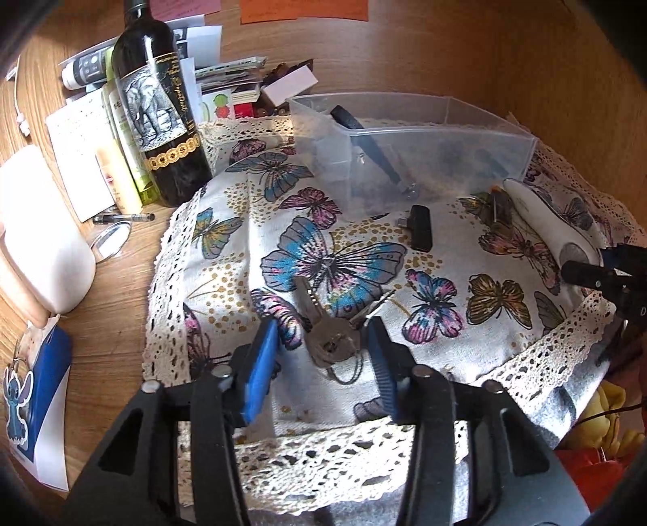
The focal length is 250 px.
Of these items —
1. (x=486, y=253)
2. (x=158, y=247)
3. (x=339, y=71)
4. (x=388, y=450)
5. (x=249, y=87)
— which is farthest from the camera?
(x=339, y=71)

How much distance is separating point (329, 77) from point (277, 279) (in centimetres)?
37.1

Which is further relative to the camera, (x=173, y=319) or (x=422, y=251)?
(x=422, y=251)

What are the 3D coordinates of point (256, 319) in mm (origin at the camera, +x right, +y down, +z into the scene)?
(-35, 30, 124)

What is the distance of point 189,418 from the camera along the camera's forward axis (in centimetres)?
6.0

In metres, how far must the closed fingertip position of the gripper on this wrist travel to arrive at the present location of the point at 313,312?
0.009

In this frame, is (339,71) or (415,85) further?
(415,85)

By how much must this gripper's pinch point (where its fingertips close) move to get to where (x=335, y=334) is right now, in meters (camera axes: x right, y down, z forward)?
(0.006, 0.002, -0.008)

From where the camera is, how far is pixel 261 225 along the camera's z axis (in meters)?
0.188

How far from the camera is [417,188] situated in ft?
0.609

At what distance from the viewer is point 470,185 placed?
0.205 m

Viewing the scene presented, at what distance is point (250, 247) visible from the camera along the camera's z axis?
6.53 inches

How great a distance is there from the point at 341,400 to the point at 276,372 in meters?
0.033

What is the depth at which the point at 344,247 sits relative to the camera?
16.8 cm

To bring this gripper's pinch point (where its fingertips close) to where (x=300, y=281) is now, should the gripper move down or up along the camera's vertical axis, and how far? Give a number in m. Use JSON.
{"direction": "up", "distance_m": 0.023}

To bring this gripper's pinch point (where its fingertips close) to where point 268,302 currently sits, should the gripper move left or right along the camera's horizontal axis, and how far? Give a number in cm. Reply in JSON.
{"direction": "left", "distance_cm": 2.9}

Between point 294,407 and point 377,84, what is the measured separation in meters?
0.475

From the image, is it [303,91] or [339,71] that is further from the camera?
[339,71]

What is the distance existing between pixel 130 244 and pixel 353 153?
23.2 centimetres

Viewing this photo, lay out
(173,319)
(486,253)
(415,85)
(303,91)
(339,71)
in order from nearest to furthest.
(173,319), (486,253), (303,91), (339,71), (415,85)

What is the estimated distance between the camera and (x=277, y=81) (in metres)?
0.266

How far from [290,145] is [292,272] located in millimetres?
206

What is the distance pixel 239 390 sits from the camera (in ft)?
0.225

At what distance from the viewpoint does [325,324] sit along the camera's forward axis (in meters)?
0.126

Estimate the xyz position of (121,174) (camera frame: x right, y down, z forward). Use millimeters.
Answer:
(-231, -99, 200)

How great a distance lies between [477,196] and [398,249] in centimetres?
13.0

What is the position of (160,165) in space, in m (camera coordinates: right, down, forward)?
(-0.164, -0.096, 0.196)
